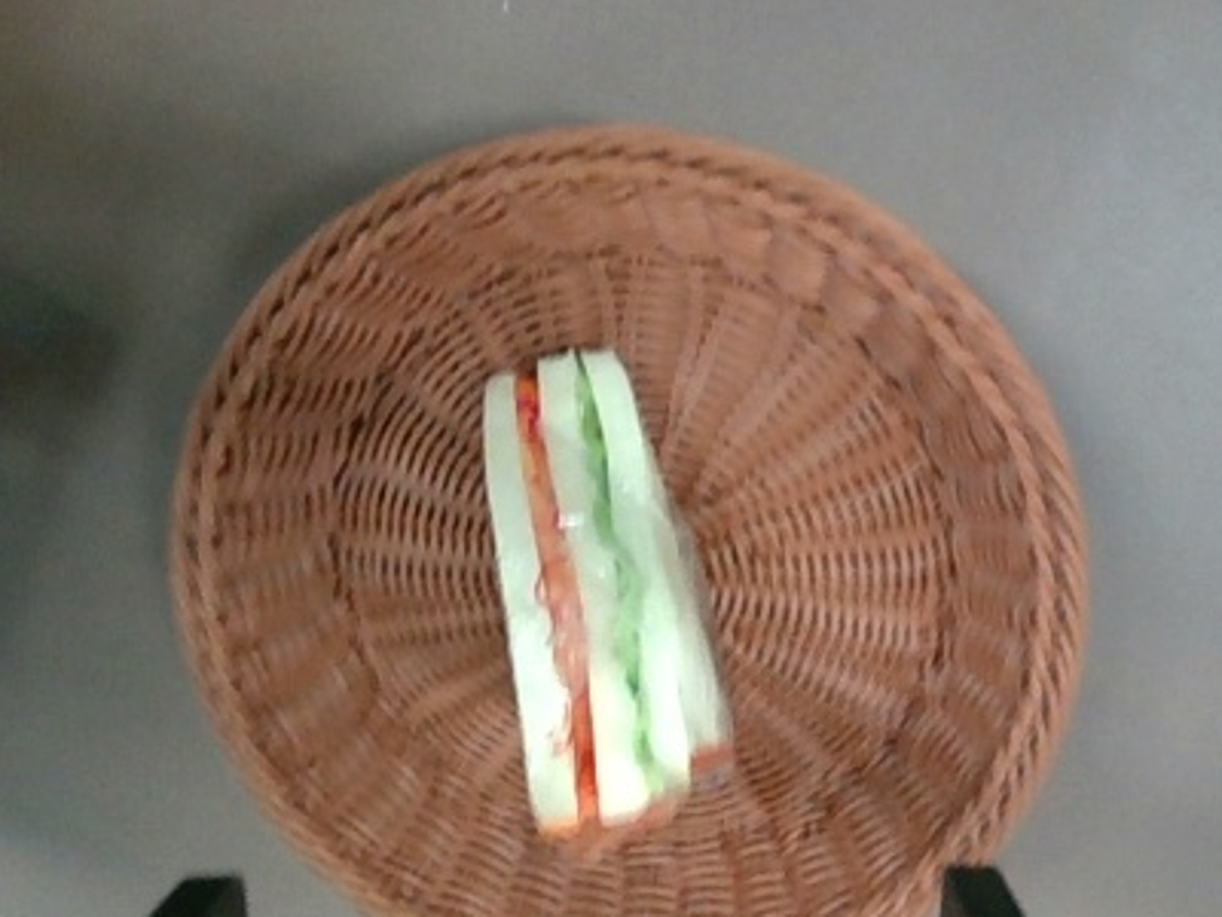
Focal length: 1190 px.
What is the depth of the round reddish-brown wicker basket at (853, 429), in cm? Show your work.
Actual span ≈ 29.2 cm
Edge pixels: (175, 567), (1082, 567)
Apparent span = 1082 − 175 = 907 px
Depth = focal length × actual span / apparent span = 1190 × 29.2 / 907 = 38.3 cm
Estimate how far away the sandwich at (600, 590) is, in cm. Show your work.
Actual span ≈ 5.7 cm
Edge pixels: (505, 603), (696, 577)
Apparent span = √((696 − 505)² + (603 − 577)²) = 193 px
Depth = focal length × actual span / apparent span = 1190 × 5.7 / 193 = 35.1 cm
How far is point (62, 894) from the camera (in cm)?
48.0
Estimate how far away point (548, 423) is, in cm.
37.1
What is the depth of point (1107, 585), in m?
0.422
